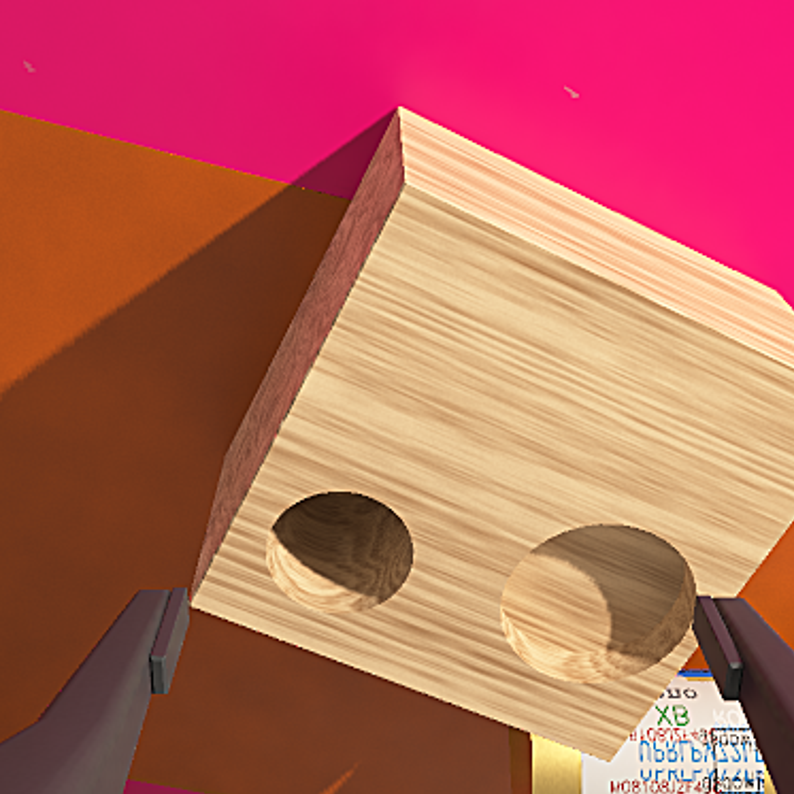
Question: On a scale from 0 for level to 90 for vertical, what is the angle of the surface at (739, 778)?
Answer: Approx. 31 degrees.

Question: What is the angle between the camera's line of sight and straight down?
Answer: Approx. 28 degrees.

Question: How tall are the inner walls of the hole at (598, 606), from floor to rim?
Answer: Approx. 0.5 inches.

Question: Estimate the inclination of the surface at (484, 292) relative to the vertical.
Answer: Approx. 90 degrees.

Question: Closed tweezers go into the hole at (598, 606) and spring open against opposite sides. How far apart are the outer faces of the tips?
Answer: Approx. 2.0 inches.

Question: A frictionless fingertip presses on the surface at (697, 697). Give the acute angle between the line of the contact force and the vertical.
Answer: Approx. 86 degrees.

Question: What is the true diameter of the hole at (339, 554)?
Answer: Approx. 1.4 inches.

